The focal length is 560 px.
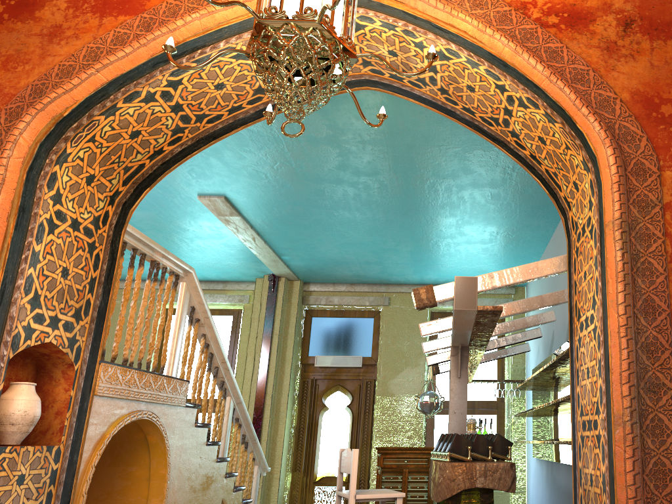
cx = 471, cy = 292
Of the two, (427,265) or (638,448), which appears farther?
(427,265)

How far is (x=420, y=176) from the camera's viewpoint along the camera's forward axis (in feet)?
21.9

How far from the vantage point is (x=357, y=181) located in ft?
22.3

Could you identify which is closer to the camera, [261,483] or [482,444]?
[482,444]

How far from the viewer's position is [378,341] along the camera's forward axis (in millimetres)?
11121

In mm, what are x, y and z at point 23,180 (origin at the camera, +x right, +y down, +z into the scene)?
(-2747, -685, 3421)

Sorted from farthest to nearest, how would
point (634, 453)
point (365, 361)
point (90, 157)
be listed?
point (365, 361)
point (90, 157)
point (634, 453)

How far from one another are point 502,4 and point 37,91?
3.00 meters

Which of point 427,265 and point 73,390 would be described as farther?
point 427,265

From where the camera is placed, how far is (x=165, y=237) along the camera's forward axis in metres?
8.71

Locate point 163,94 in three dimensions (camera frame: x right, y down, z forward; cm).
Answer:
(-221, -141, 397)

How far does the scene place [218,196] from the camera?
7223 millimetres

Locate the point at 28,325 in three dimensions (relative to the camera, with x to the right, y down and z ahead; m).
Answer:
(-2.76, 0.21, 3.49)

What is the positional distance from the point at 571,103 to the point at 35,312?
3.64 metres

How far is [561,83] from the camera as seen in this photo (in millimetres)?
3580

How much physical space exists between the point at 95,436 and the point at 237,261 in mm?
6042

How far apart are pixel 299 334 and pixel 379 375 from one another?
181 centimetres

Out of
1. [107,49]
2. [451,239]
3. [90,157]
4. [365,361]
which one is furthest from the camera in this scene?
[365,361]

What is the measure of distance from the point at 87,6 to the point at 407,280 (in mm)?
7617

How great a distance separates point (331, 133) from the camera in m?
5.74

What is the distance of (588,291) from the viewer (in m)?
3.82

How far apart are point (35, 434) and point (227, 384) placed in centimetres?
303

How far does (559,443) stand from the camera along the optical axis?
5.61 meters
